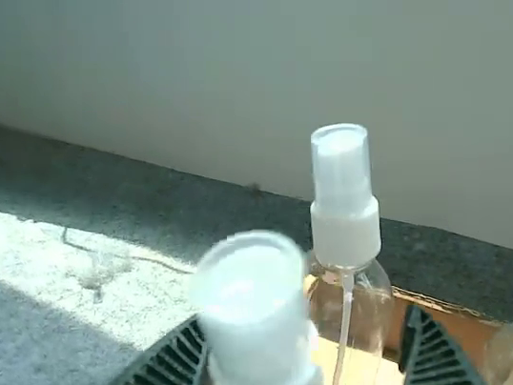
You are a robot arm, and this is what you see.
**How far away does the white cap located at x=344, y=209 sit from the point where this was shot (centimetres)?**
about 13.1 centimeters

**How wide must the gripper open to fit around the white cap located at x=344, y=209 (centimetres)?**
about 1.8 centimeters

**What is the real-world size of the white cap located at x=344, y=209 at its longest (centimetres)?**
about 4.6 centimeters

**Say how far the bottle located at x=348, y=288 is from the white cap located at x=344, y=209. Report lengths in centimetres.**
about 3.1 centimeters

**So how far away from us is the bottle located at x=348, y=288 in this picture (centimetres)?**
about 14.7 centimeters

